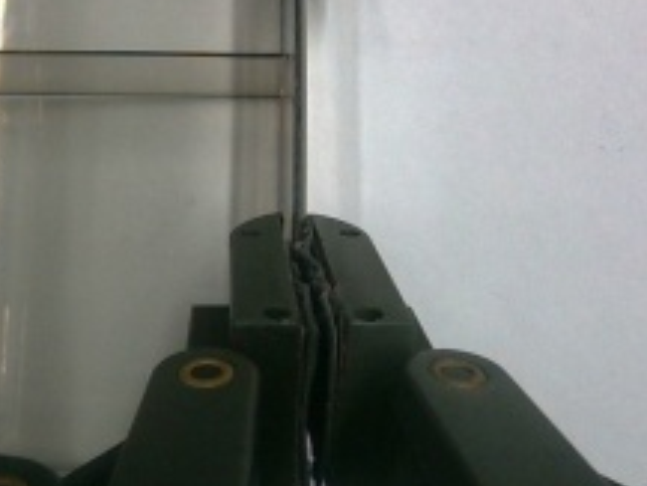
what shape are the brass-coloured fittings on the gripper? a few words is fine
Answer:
round, like rings
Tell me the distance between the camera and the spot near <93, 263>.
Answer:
Approximately 5 inches.
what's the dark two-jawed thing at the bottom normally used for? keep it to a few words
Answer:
gripping and holding things
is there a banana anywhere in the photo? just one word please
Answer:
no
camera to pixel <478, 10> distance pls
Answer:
5 inches.
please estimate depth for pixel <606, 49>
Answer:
That's 5 inches.
